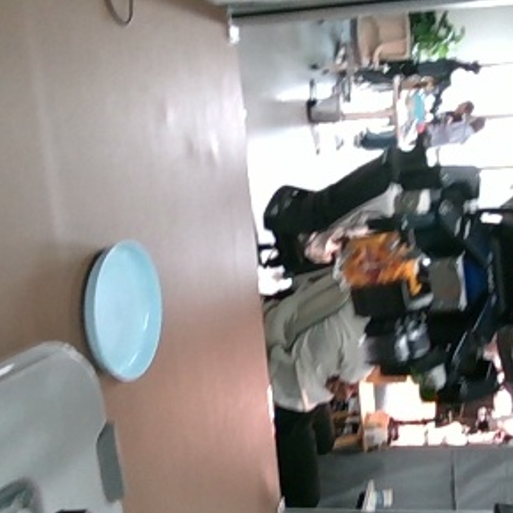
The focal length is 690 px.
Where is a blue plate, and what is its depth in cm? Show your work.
Position in the image: (121, 290)
Opposite edges: (122, 241), (122, 379)
Size in the image = 379 − 241 = 138 px
True size ≈ 18.3 cm
Depth = focal length × true size / size in the image = 690 × 18.3 / 138 = 91.5 cm
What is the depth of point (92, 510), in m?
0.546
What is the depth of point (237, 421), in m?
1.398
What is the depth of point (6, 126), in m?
0.711
